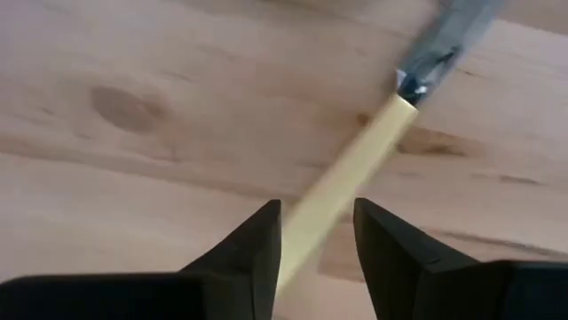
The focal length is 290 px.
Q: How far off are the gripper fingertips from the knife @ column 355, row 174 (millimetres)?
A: About 32 mm.
